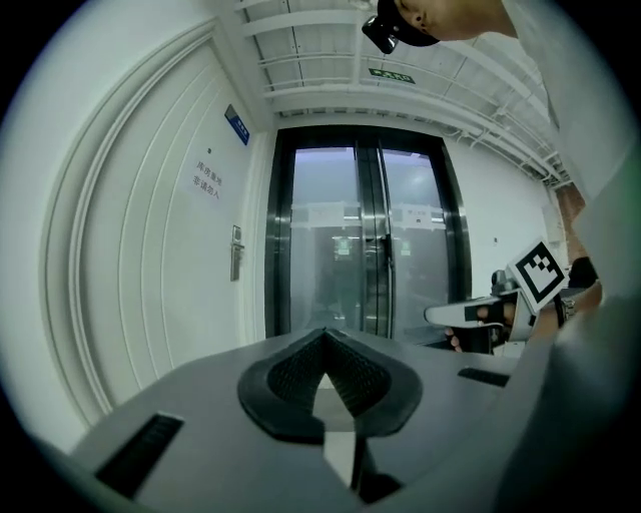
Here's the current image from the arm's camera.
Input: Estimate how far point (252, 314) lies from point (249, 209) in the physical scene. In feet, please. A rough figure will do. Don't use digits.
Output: Two feet
